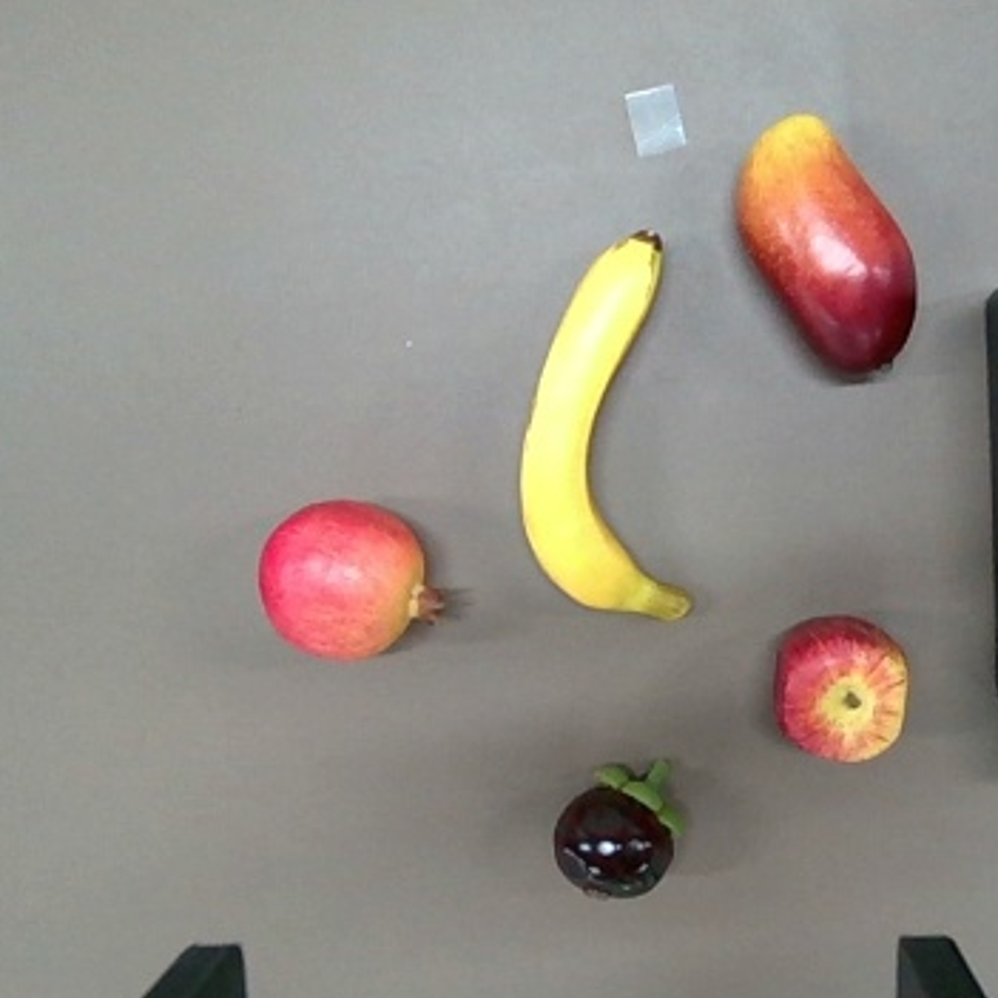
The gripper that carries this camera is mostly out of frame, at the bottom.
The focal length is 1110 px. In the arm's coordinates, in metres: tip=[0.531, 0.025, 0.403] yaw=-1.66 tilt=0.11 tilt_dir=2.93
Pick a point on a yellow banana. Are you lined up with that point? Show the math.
Yellow banana: pixel (572, 538)
Where the gripper would land: (638, 516)
Gap right in the picture: about -0.032 m
Gap up in the picture: about -0.005 m
Picture right, in the arm's axes = (cos(yaw), sin(yaw)) = (cos(-1.66), sin(-1.66)) = (-0.089, -0.996)
Picture up, in the arm's axes = (-sin(yaw), cos(yaw)) = (0.996, -0.089)
Move = gap right * picture right + gap up * picture up = -0.032 * (-0.089, -0.996) + (-0.005) * (0.996, -0.089) = (-0.002, 0.032) m
Target = tip + move = (0.531, 0.025) + (-0.002, 0.032) = (0.529, 0.057) m
Length of the move = sqrt((-0.002)^2 + 0.032^2) = 0.032 m
Lined up (within 0.02 m)? 0.032 >= 0.02, so no
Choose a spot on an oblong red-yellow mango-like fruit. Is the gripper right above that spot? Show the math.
Oblong red-yellow mango-like fruit: pixel (825, 240)
Where the gripper would land: (638, 516)
Gap right in the picture: about 0.087 m
Gap up in the picture: about 0.130 m
Picture right, in the arm's axes = (cos(yaw), sin(yaw)) = (cos(-1.66), sin(-1.66)) = (-0.089, -0.996)
Picture up, in the arm's axes = (-sin(yaw), cos(yaw)) = (0.996, -0.089)
Move = gap right * picture right + gap up * picture up = 0.087 * (-0.089, -0.996) + 0.130 * (0.996, -0.089) = (0.122, -0.098) m
Target = tip + move = (0.531, 0.025) + (0.122, -0.098) = (0.653, -0.073) m
Length of the move = sqrt(0.122^2 + (-0.098)^2) = 0.156 m
Lined up (within 0.02 m)? 0.156 >= 0.02, so no
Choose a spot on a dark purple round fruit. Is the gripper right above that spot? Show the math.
Dark purple round fruit: pixel (612, 843)
Where the gripper would land: (638, 516)
Gap right in the picture: about -0.016 m
Gap up in the picture: about -0.154 m
Picture right, in the arm's axes = (cos(yaw), sin(yaw)) = (cos(-1.66), sin(-1.66)) = (-0.089, -0.996)
Picture up, in the arm's axes = (-sin(yaw), cos(yaw)) = (0.996, -0.089)
Move = gap right * picture right + gap up * picture up = -0.016 * (-0.089, -0.996) + (-0.154) * (0.996, -0.089) = (-0.152, 0.030) m
Target = tip + move = (0.531, 0.025) + (-0.152, 0.030) = (0.379, 0.055) m
Length of the move = sqrt((-0.152)^2 + 0.030^2) = 0.155 m
Lined up (within 0.02 m)? 0.155 >= 0.02, so no
